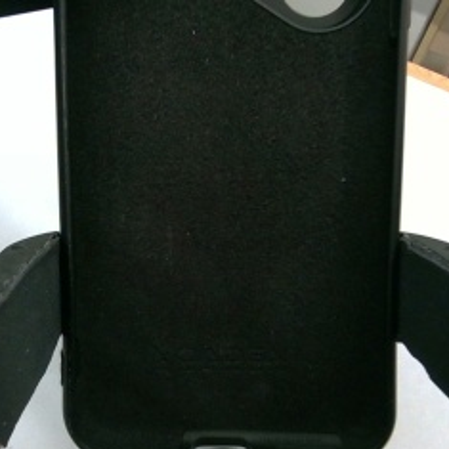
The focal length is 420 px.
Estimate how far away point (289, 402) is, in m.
0.090
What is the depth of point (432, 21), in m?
1.251
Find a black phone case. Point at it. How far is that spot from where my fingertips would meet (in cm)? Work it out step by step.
Where the fingertips would meet: pixel (223, 253), depth ≈ 11.2 cm
Black phone case: pixel (232, 109), depth ≈ 9.9 cm
Ahead = object depth - fingertip depth = 9.9 - 11.2 = -1.3 cm
Right of the fingertips ≈ 0.1 cm
Down from the fingertips ≈ -3.5 cm
Total distance = √(ahead² + right² + down²) = √((-1.3)² + 0.1² + (-3.5)²) = 3.7 cm
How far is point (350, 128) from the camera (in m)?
0.098
